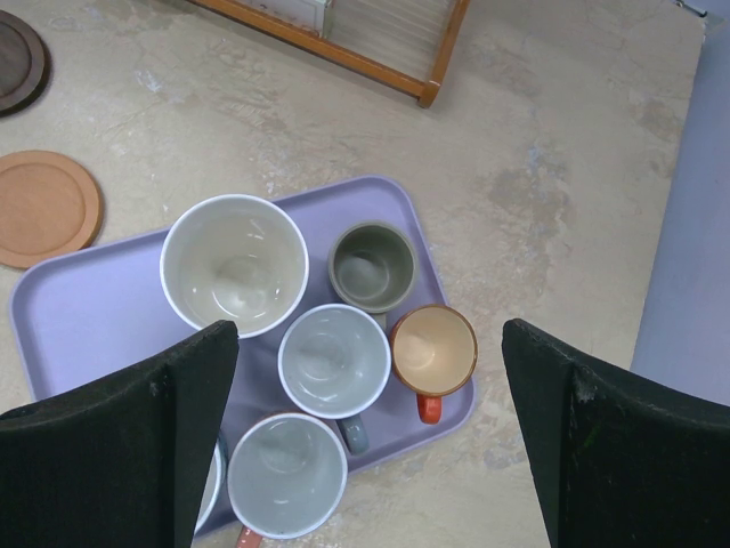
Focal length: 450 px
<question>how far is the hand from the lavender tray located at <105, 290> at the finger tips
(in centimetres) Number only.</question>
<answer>26.8</answer>
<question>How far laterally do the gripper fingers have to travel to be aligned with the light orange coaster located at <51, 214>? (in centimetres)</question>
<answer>23.7 to the left</answer>
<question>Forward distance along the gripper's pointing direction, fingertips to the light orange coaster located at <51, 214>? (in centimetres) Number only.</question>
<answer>16.3</answer>
